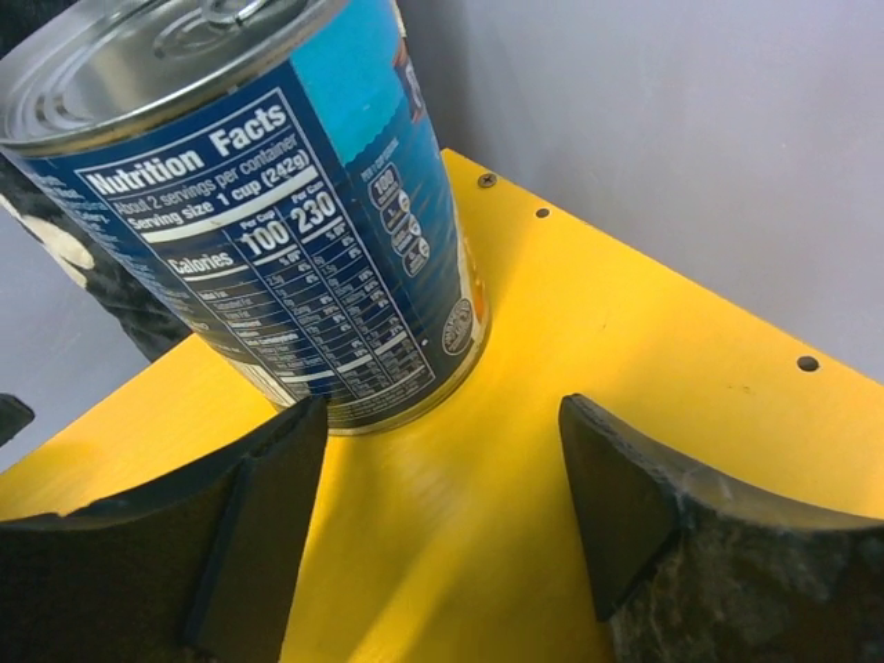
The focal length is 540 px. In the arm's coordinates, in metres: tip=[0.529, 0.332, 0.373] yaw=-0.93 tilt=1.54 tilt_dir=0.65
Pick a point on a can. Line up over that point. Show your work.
Can: at (241, 145)
Spot straight below the gripper: (457, 429)
Error right in the picture ≈ -0.013 m
Error up in the picture ≈ 0.003 m
Picture right, in the arm's axes = (cos(yaw), sin(yaw)) = (cos(-0.93), sin(-0.93)) = (0.598, -0.802)
Picture up, in the arm's axes = (-sin(yaw), cos(yaw)) = (0.802, 0.598)
Move = error right * picture right + error up * picture up = -0.013 * (0.598, -0.802) + 0.003 * (0.802, 0.598) = (-0.005, 0.012) m
Target = tip + move = (0.529, 0.332) + (-0.005, 0.012) = (0.524, 0.344) m
Length of the move = sqrt((-0.005)^2 + 0.012^2) = 0.013 m
Lined up already (within 0.02 m)? 0.013 < 0.02, so yes
